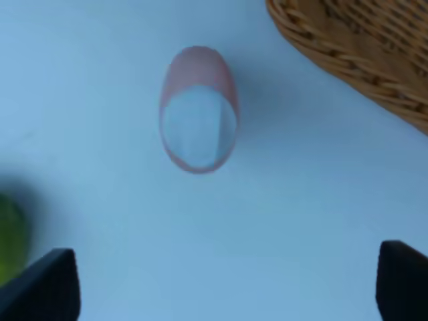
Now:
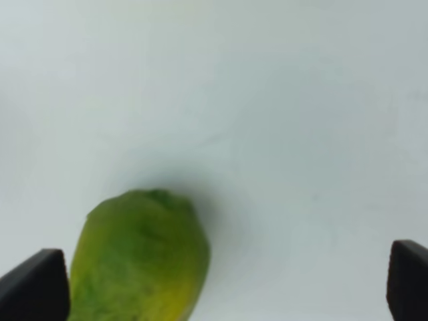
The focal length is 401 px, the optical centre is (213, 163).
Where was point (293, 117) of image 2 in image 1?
[88, 111]
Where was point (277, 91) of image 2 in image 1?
[69, 91]
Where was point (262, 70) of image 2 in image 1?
[52, 74]
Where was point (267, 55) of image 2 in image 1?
[54, 60]
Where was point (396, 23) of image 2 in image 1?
[160, 24]
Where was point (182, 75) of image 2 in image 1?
out of view
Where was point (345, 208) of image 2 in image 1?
[147, 183]
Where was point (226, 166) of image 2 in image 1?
[36, 160]
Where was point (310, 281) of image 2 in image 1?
[129, 247]
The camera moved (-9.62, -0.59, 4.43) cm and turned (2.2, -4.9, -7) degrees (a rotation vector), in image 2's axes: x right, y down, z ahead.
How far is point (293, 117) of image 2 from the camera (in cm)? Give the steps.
Match in image 1: (88, 111)
Lens distortion: small
Without the rotation = (88, 111) rotated by (-2.2, 4.9, 7) degrees = (131, 115)
Parallax in x = 131 − 293 = -162 px
Pixels from centre = 131 − 213 = -82 px
Depth = (focal length × move right − pixels from centre × move ahead) / parallax = (401 × (-9.62) − (-82) × 4.43) / (-162) = (-3857.62 − (-363.26)) / (-162) = -3494.36 / (-162) = 21.6 cm
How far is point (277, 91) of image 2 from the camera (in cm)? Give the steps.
Match in image 1: (69, 91)
Lens distortion: small
Without the rotation = (69, 91) rotated by (-2.2, 4.9, 7) degrees = (116, 94)
Parallax in x = 116 − 277 = -161 px
Pixels from centre = 116 − 213 = -97 px
Depth = (focal length × move right − pixels from centre × move ahead) / parallax = (401 × (-9.62) − (-97) × 4.43) / (-161) = (-3857.62 − (-429.71)) / (-161) = -3427.91 / (-161) = 21.3 cm
